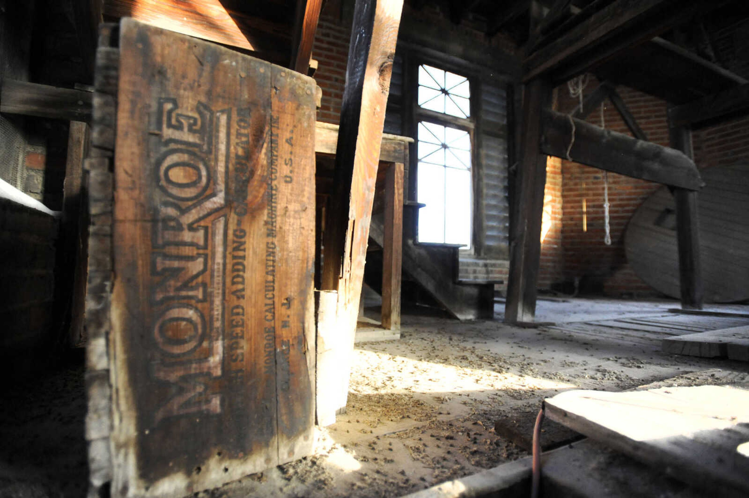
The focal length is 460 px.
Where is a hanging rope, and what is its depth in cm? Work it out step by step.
Location: (605, 192)
Opposite edges: (602, 102), (608, 244)
Size in pixels = sqrt((608 - 602)**2 + (244 - 102)**2) = 142 px
Physical size ~ 121.1 cm
Distance from the camera = focal length * physical size / size in pixels = 460 * 121.1 / 142 = 392.3 cm
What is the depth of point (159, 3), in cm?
198.7
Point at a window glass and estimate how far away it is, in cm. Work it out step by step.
Location: (443, 184)
Opposite edges: (440, 125), (448, 242)
Size in pixels = sqrt((448 - 440)**2 + (242 - 125)**2) = 117 px
Physical size ~ 113.7 cm
Distance from the camera = focal length * physical size / size in pixels = 460 * 113.7 / 117 = 447.0 cm
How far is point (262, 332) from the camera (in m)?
1.320
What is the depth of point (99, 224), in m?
1.203
